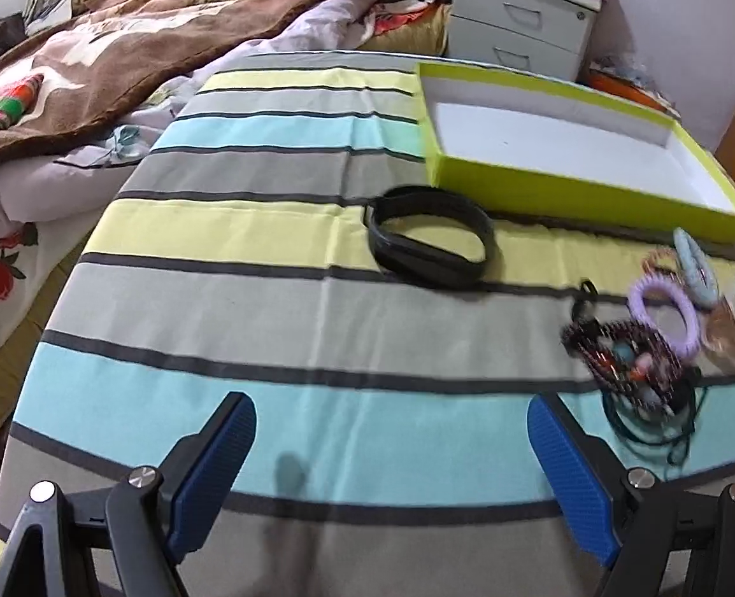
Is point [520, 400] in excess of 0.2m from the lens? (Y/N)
N
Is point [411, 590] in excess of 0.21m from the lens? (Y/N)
N
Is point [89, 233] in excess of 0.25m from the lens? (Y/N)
Y
